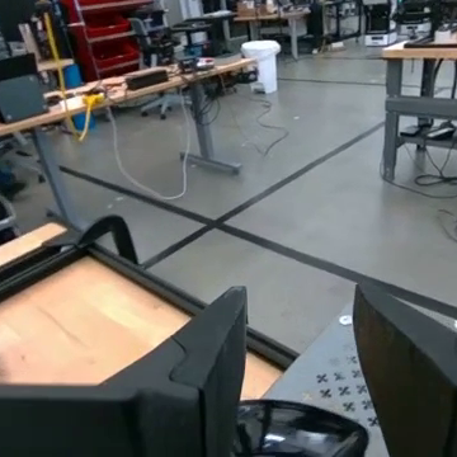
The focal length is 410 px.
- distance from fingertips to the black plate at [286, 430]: 0.124 meters.
